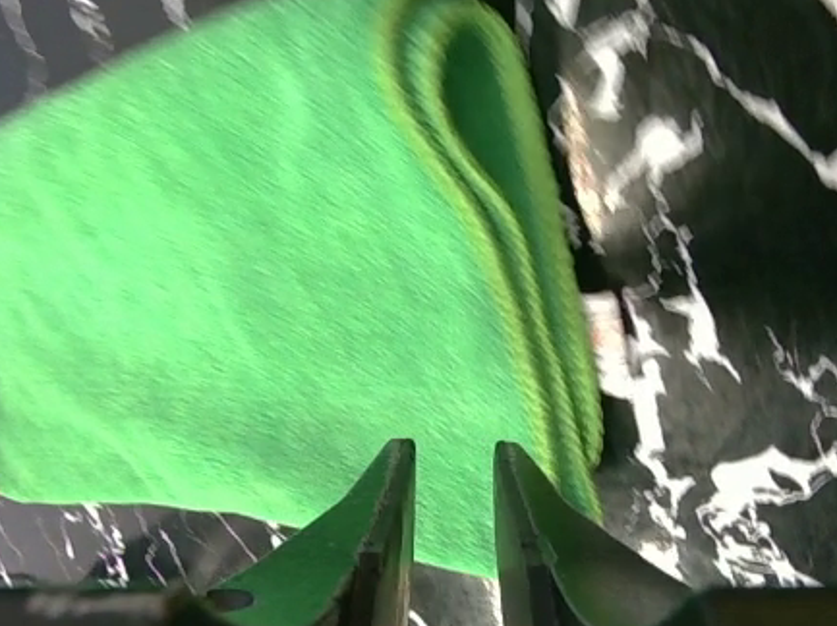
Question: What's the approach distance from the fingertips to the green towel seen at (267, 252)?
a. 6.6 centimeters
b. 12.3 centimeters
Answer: a

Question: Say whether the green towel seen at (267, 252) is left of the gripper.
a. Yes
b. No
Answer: a

